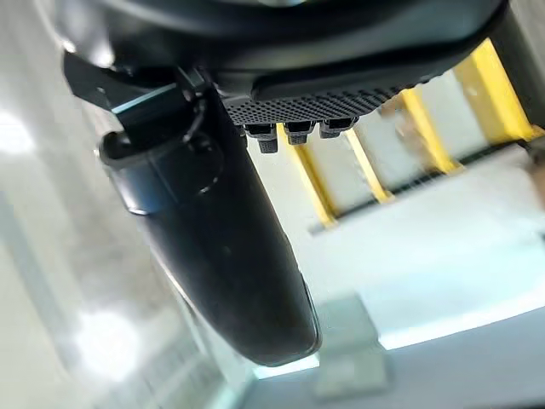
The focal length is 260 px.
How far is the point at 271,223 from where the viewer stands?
0.253 feet

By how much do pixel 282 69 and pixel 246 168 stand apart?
24 mm

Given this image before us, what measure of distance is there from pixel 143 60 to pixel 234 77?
1.9 cm

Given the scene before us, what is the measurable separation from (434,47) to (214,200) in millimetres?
58

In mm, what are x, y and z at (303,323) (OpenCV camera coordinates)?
(12, 43, 98)

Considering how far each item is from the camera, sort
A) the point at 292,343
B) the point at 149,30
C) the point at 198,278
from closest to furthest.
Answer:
the point at 149,30, the point at 198,278, the point at 292,343

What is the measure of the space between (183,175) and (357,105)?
56 millimetres

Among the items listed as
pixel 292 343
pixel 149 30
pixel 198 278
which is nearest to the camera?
pixel 149 30

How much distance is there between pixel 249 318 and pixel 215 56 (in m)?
0.073

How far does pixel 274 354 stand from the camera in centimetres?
9.5

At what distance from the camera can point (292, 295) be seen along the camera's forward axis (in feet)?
0.293

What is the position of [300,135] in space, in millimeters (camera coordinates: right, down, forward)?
(16, -41, 138)

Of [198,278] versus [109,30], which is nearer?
[109,30]

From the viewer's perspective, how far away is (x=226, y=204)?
0.210 ft

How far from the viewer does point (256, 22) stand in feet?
0.162

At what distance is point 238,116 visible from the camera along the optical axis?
85 millimetres

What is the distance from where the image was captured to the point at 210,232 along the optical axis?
6.5cm

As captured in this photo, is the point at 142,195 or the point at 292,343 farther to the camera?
the point at 292,343

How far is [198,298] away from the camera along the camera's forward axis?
77 millimetres

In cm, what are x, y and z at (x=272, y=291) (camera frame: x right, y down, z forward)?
(0.0, 2.6, 8.3)

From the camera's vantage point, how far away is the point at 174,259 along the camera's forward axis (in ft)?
0.223

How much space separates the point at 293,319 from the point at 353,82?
77 millimetres
